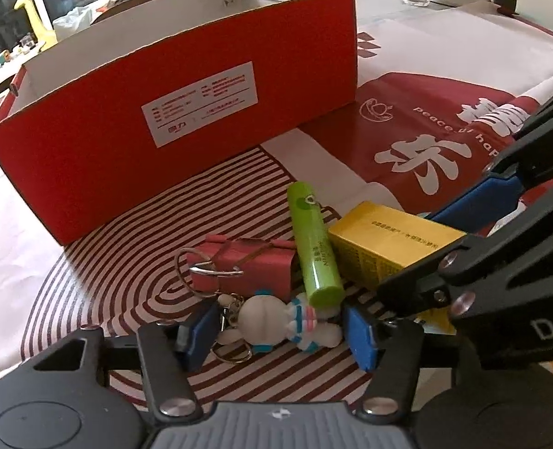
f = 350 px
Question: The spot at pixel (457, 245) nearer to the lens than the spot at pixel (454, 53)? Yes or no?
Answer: Yes

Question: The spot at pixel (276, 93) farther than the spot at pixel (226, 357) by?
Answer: 8.4 centimeters more distance.

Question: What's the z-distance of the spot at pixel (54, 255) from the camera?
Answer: About 21.6 centimeters.

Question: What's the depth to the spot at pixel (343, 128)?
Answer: Estimated at 26.3 centimeters.

